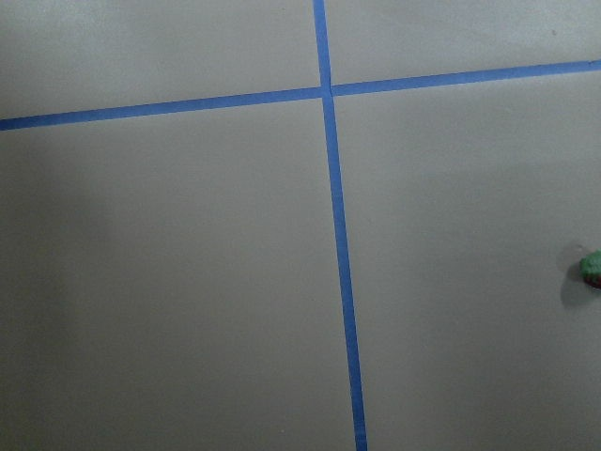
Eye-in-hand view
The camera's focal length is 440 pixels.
Prompt: What is the Euclidean distance between point <421, 263> and point <588, 78>, in centimeters? Reply in plain English.
Response: 21.9 cm

Prompt: If you stretched a string from point <475, 41> straight to point <476, 345>, how long would it be, in centimeters? Reply in plain English.
Response: Approximately 26.6 cm.

Prompt: Where along the depth axis is point <588, 78>, counting from the camera, in centimeters? Reply in plain English.
Response: Roughly 38.1 cm.

Prompt: Looking at this photo, what's the depth of point <475, 41>, in centimeters? Reply in plain English.
Response: Somewhere near 38.4 cm.

Prompt: How far off is point <155, 51> from point <90, 267>, in centimeters? Reply in plain English.
Response: 20.0 cm

Prompt: camera to point <90, 267> distance pls
Measure in centimeters. Reply in plain English.
Response: It's roughly 38.5 cm from the lens.

Prompt: how about point <510, 178>, is it farther than 90 cm from the camera
Response: no

